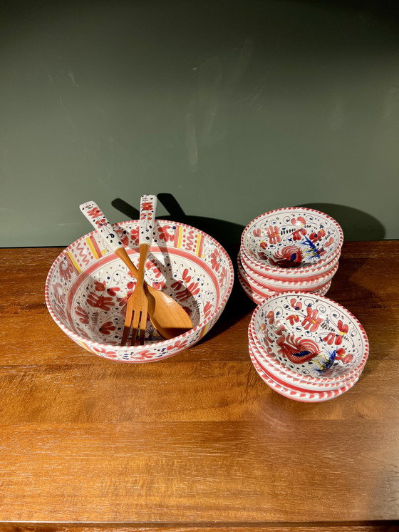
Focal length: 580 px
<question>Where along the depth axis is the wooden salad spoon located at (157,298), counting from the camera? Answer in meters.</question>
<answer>0.879 meters</answer>
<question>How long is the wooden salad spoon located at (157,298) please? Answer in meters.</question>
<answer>0.243 meters</answer>
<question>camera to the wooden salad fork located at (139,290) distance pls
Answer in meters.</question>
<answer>0.860 meters</answer>
